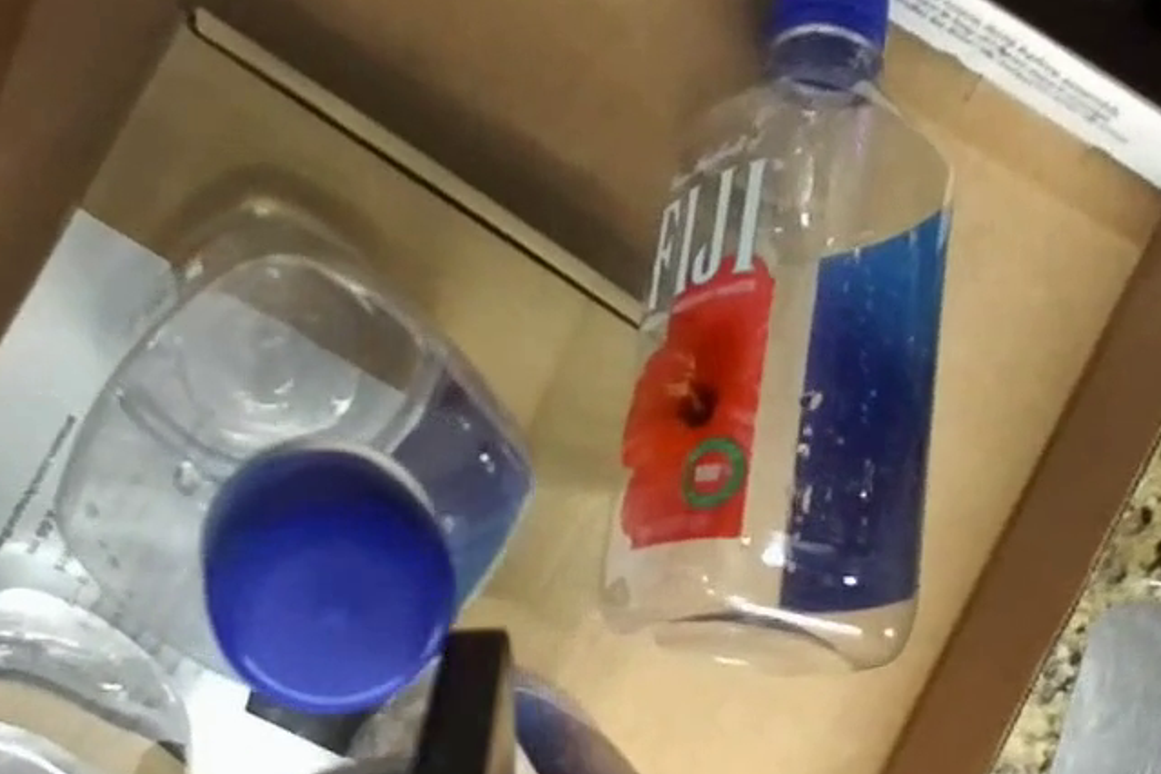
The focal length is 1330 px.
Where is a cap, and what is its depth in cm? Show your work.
Position in the image: (327, 565)
Edge pixels: (322, 447), (336, 713)
Span in the image = √((336 − 322)² + (713 − 447)²) = 266 px
Real span ≈ 3.3 cm
Depth = focal length × real span / span in the image = 1330 × 3.3 / 266 = 16.5 cm
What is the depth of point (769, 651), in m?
0.31
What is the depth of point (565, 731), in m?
0.31
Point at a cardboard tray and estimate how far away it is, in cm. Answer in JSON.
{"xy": [506, 39], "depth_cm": 34.3}
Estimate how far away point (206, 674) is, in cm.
34.3
